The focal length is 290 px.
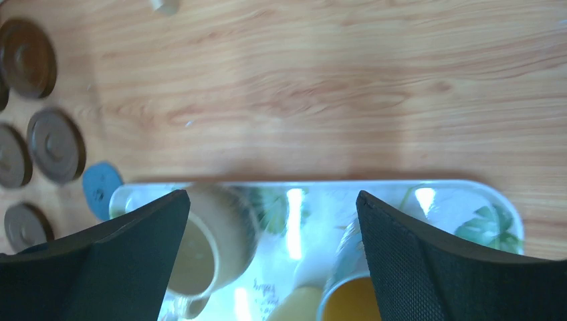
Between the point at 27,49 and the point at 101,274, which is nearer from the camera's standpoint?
the point at 101,274

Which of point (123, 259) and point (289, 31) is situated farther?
point (289, 31)

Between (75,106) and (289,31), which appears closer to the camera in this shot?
(289,31)

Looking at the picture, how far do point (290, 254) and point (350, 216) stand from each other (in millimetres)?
79

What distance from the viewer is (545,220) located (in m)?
0.228

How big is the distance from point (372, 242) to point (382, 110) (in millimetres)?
164

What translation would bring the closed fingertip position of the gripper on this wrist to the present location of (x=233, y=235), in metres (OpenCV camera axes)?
(-0.035, 0.047, 0.098)

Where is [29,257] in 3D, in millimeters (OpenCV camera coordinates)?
(-55, 22, 63)

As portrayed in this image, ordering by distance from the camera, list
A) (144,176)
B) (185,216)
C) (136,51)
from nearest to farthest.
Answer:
(185,216) < (136,51) < (144,176)

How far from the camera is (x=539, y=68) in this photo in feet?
0.698

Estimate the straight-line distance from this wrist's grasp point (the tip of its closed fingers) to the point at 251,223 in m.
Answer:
0.129

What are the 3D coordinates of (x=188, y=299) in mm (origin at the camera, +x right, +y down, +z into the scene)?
(-87, 133, 270)

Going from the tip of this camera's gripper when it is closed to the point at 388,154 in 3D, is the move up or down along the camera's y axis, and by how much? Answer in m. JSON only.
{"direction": "up", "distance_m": 0.024}

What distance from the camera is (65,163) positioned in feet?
1.347

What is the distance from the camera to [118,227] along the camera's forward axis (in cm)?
9.4

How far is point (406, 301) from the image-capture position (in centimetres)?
8.8

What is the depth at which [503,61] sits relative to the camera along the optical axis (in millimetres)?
219

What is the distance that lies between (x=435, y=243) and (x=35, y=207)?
0.595m

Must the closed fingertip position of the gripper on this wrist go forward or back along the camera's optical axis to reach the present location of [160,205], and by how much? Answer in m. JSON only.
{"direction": "back", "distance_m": 0.031}

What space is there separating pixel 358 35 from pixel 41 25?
1.389ft

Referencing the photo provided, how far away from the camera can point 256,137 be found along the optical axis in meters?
0.305

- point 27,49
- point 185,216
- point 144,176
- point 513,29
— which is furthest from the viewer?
point 27,49

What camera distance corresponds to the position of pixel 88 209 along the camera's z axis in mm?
424

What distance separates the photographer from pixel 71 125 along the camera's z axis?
39.5 centimetres

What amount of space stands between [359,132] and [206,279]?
18.9 centimetres

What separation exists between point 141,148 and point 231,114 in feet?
0.461

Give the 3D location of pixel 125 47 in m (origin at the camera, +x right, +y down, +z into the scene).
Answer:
(-0.188, -0.135, 0.345)
